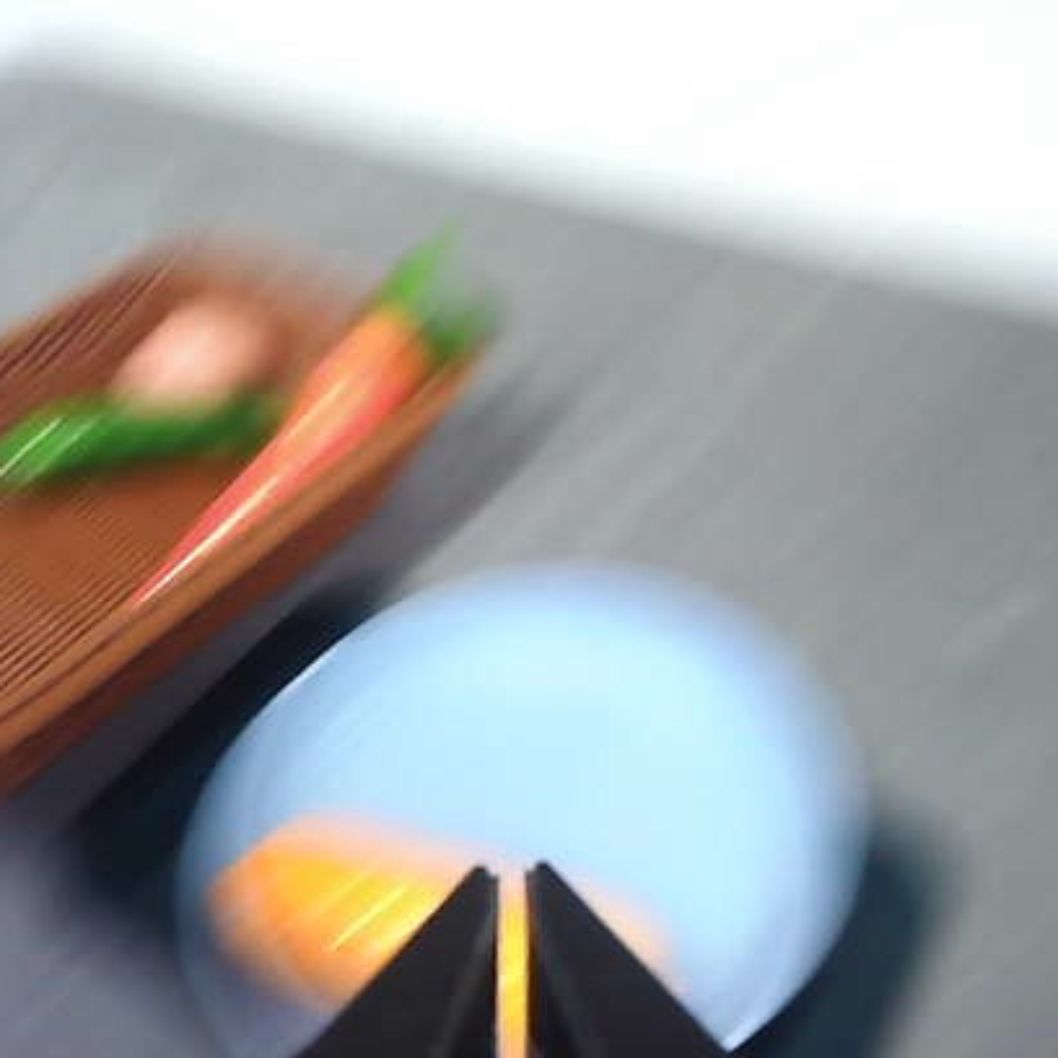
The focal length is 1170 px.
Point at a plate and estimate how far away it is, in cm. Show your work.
Pixel: (641, 729)
Edge pixels: (193, 830), (858, 793)
Size in the image = sqrt((858 - 193)**2 + (830 - 793)**2) = 666 px
Real size ~ 24.3 cm
Distance from the camera = focal length * real size / size in the image = 1170 * 24.3 / 666 = 42.7 cm
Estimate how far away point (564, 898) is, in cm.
11.0
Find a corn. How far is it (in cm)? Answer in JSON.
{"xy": [335, 903], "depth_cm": 34.2}
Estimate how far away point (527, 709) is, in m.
0.446
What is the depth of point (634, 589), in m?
0.520
